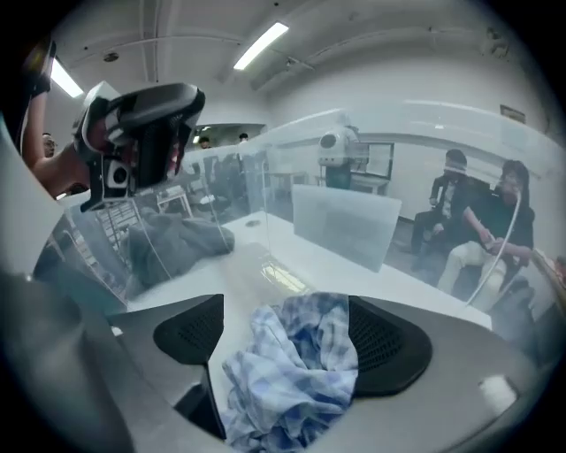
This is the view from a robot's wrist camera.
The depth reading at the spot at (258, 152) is 0.29 metres.
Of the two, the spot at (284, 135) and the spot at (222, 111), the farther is the spot at (222, 111).
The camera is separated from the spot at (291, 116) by 2.69 metres.
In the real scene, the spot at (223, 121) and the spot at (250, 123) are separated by 0.74 metres, point to point.
